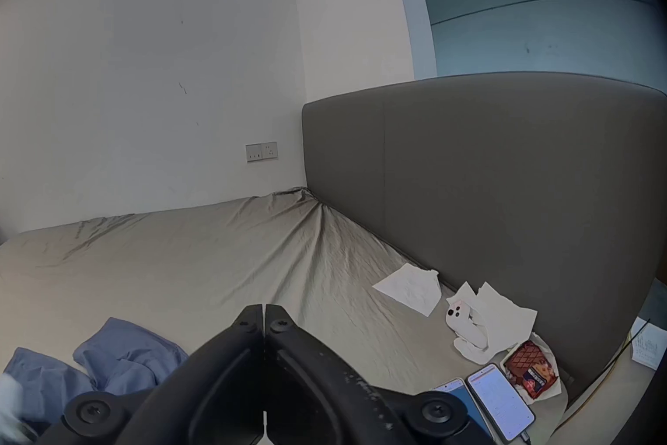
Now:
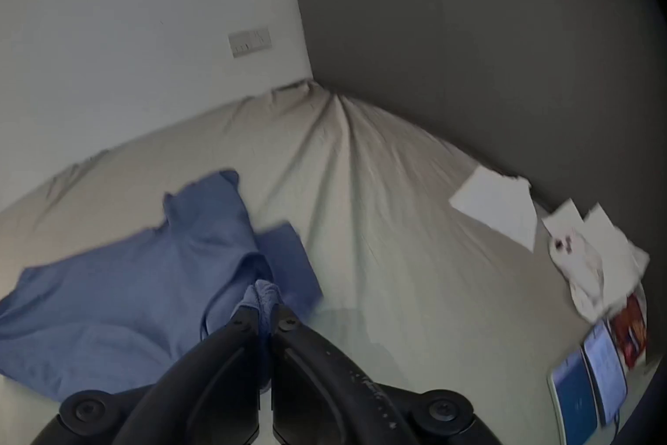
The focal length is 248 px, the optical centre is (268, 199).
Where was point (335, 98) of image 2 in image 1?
[319, 207]
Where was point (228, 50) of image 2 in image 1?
[244, 157]
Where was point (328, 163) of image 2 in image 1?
[300, 256]
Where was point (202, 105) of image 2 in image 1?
[217, 197]
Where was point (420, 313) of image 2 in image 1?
[334, 339]
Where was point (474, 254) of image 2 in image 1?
[378, 313]
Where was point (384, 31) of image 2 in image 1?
[353, 165]
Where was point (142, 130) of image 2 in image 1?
[166, 205]
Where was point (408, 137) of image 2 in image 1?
[360, 242]
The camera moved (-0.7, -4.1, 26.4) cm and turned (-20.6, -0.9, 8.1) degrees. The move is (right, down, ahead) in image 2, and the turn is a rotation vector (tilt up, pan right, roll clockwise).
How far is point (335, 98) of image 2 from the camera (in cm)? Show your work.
In image 1: (319, 207)
Lens distortion: too large to triangulate
Depth ≈ 78.6 cm
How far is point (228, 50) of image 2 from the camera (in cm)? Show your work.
In image 1: (244, 157)
Lens distortion: too large to triangulate
Depth ≈ 91.6 cm
